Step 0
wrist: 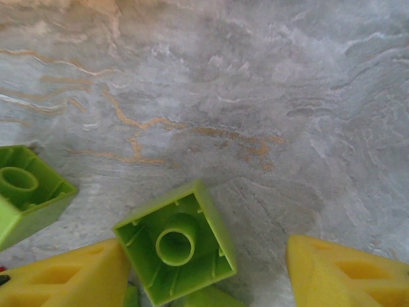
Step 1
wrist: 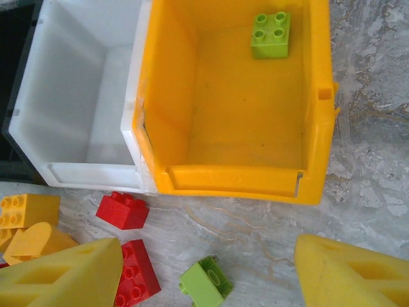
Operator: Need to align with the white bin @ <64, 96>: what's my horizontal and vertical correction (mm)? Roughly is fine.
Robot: 139 millimeters to the left, 19 millimeters up.
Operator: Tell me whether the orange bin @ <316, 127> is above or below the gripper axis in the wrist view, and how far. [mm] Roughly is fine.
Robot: 28 millimeters up.
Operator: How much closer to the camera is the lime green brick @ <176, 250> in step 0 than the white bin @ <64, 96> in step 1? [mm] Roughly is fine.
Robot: 150 millimeters.
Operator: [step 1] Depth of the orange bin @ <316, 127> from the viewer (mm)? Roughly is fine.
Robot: Roughly 132 millimeters.
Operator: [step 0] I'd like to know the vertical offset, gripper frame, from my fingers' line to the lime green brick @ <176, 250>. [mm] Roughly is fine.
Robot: 1 millimeter down.
